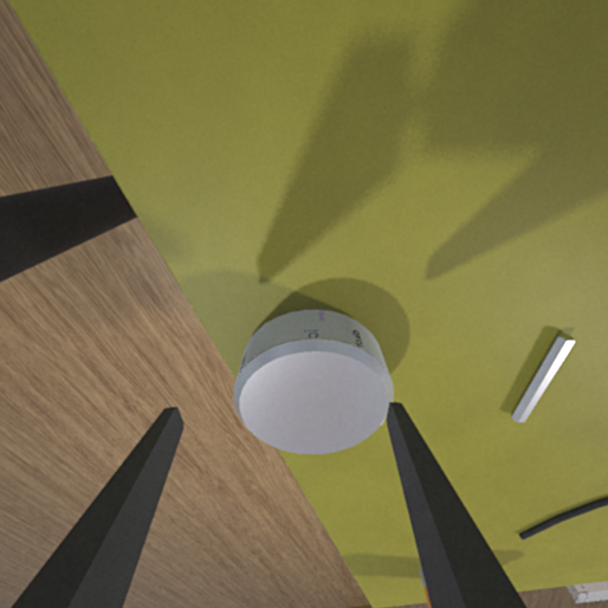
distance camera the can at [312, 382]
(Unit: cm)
14.0
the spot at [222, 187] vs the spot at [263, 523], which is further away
spot at [263, 523]
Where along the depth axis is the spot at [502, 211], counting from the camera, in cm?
13.4
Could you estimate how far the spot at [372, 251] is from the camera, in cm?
14.4
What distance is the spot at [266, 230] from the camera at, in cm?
13.9
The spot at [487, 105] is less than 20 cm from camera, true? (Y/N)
Y.
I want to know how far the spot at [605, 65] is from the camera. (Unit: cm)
10.8
